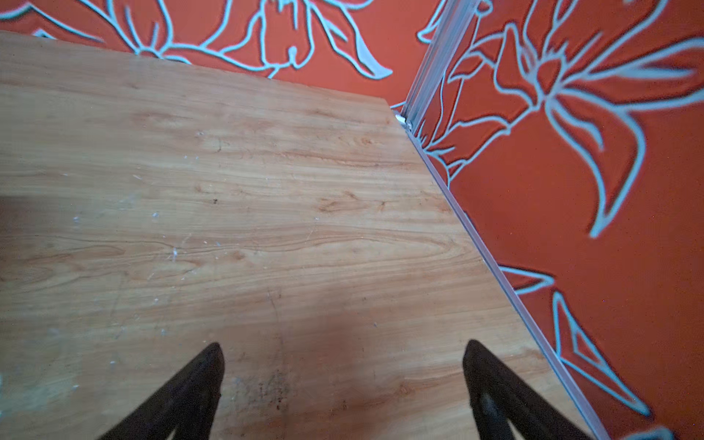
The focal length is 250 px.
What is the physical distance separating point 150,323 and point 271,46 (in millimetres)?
396

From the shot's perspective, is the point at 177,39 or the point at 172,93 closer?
the point at 172,93

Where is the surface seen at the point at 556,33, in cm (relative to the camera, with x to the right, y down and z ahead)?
(24.9, -19.6, 28.8)

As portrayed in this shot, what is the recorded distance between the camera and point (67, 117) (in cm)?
25.6

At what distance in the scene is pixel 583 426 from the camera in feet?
0.636

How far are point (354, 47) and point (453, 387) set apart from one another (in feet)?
1.519

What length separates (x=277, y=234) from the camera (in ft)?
0.766

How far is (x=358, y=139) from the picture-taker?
1.252ft

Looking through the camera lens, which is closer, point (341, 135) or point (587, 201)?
point (587, 201)

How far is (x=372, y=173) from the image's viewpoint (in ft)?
1.097

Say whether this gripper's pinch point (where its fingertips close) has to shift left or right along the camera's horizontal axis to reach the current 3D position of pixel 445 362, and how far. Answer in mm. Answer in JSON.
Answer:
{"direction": "right", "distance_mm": 83}

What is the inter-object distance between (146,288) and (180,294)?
2.3 centimetres

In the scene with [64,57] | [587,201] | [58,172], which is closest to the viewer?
[58,172]

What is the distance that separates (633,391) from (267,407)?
0.330m

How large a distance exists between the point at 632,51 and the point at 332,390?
1.249 ft

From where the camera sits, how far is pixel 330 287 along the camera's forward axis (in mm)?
213

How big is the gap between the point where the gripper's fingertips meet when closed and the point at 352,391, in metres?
0.099

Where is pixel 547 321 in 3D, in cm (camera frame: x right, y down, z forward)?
(24.6, 12.3, 29.7)

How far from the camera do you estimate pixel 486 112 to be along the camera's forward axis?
1.232ft

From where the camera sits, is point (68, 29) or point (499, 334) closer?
point (499, 334)

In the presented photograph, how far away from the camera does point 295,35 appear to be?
39.5 centimetres

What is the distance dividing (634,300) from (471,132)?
0.891ft

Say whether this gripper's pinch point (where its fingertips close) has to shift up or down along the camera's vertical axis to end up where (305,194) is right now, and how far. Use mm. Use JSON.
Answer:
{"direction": "up", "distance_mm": 69}

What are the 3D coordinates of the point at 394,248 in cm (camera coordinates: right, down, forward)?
(5.4, 3.6, 26.0)

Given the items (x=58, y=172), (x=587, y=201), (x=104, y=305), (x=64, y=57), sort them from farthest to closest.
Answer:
1. (x=64, y=57)
2. (x=587, y=201)
3. (x=58, y=172)
4. (x=104, y=305)

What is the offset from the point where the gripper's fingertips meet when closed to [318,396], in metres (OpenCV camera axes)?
(-0.015, 0.063, 0.068)

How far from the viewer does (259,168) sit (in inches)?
11.15
